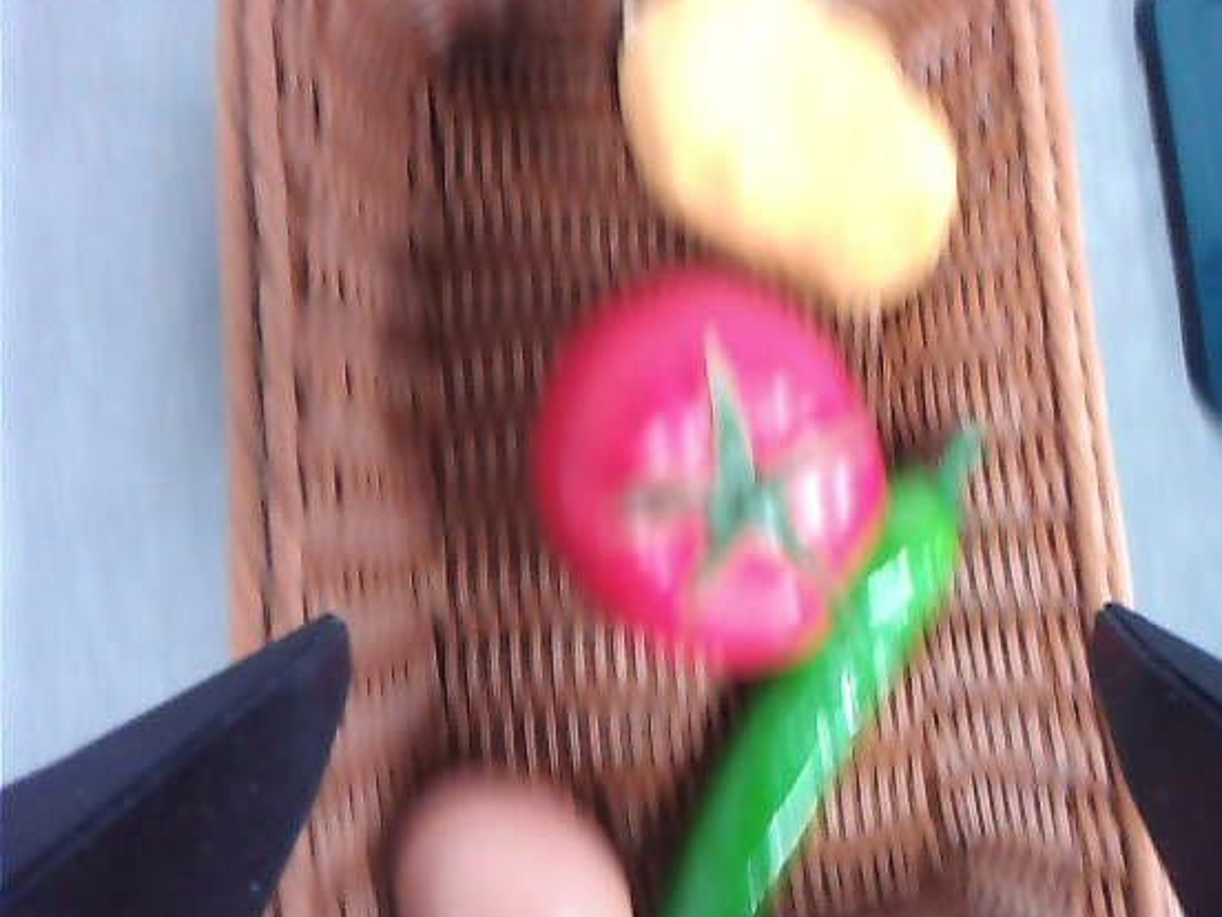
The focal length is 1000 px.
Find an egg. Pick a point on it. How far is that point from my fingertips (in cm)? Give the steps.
Where the fingertips would meet: pixel (733, 637), depth ≈ 12.3 cm
Egg: pixel (510, 858), depth ≈ 21.8 cm
Ahead = object depth - fingertip depth = 21.8 - 12.3 = 9.5 cm
Right of the fingertips ≈ -4.7 cm
Down from the fingertips ≈ 7.0 cm
Total distance = √(ahead² + right² + down²) = √(9.5² + (-4.7)² + 7.0²) = 12.7 cm
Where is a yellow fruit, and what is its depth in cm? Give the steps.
Location: (784, 120)
Opposite edges: (625, 14), (943, 238)
Size in the image = √((943 - 625)² + (238 - 14)²) = 389 px
True size ≈ 9.8 cm
Depth = focal length × true size / size in the image = 1000 × 9.8 / 389 = 25.2 cm
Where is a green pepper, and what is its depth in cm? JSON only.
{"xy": [831, 718], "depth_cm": 24.9}
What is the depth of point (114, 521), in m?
0.255
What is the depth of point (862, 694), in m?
0.251
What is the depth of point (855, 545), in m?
0.225
